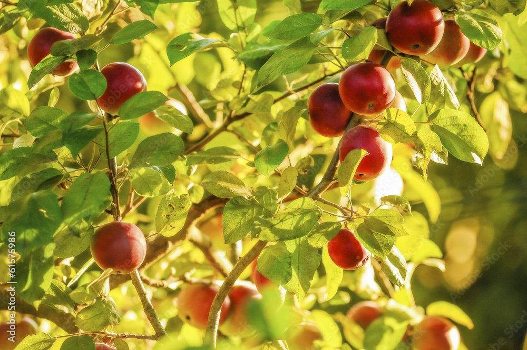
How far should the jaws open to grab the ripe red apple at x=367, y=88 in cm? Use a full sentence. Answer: The ripe red apple at x=367, y=88 measures 7.0 centimeters across.
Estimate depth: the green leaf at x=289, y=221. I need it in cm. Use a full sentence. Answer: The camera is separated from the green leaf at x=289, y=221 by 69.9 centimeters.
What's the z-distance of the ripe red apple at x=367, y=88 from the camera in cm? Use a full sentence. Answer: The z-distance from the camera to the ripe red apple at x=367, y=88 is 71.8 centimeters.
